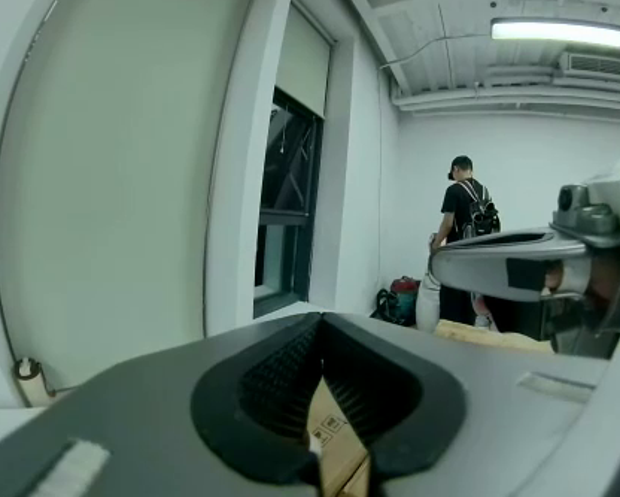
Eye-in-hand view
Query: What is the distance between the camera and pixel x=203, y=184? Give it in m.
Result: Close to 0.876 m.
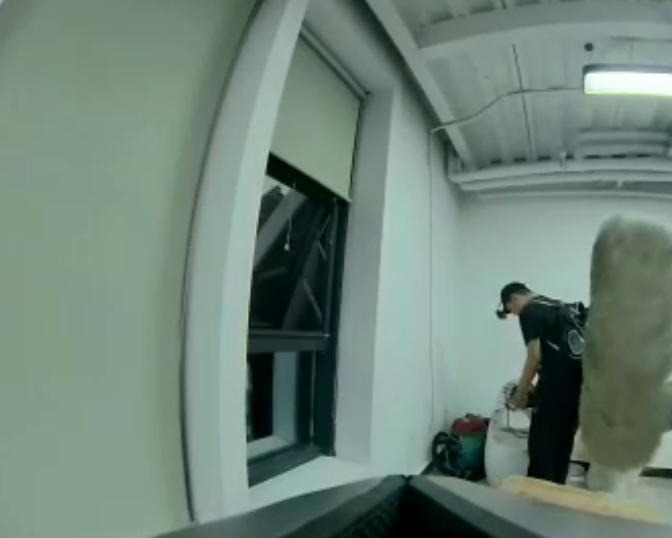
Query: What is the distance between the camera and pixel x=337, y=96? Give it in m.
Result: Close to 1.705 m.
